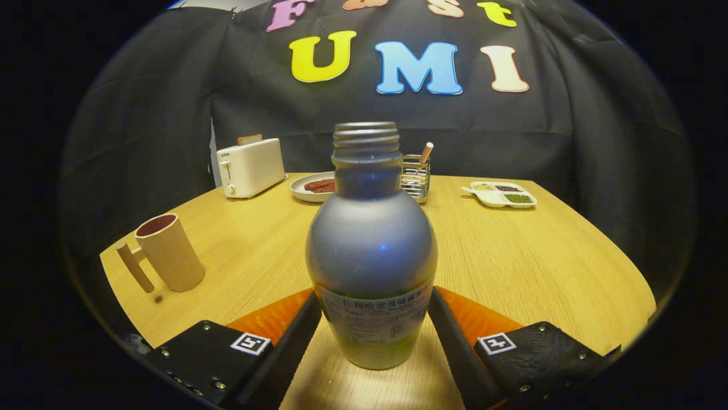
<question>What is the distance between the camera and the table @ 513,257? Tell me briefly.</question>
<answer>Somewhere near 0.252 m.</answer>
<question>Estimate how far from the lens pixel 243,78 is. Tell me briefly.</question>
<answer>0.793 m from the camera.</answer>
<question>distance the table @ 513,257 and pixel 298,143
Answer in a sentence.</question>
<answer>They're about 0.883 m apart.</answer>
<question>am i right that pixel 367,272 is further from camera than pixel 302,169
Write 1 for yes and 0 for no.</question>
<answer>0</answer>
<question>Pixel 298,143 vs pixel 269,177: how much deeper into the scene is the first? Tell me briefly.</question>
<answer>Just about 0.211 m.</answer>
<question>Looking at this photo, what's the depth of pixel 441,327? Tell me briefly.</question>
<answer>About 0.105 m.</answer>
